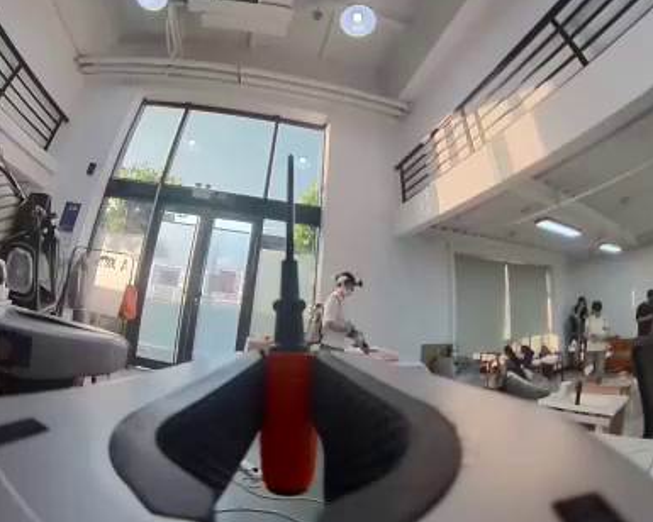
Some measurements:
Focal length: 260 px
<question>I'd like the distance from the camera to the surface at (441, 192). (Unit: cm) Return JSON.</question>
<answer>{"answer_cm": 307.5}</answer>
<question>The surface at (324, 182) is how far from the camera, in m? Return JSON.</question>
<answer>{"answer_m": 4.036}</answer>
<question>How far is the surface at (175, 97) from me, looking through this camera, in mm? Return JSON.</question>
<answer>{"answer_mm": 3607}</answer>
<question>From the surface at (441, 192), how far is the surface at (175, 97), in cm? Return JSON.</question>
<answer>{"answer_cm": 479.9}</answer>
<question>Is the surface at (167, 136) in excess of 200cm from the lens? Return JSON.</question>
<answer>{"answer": true}</answer>
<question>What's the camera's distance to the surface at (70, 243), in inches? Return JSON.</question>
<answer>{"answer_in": 103.7}</answer>
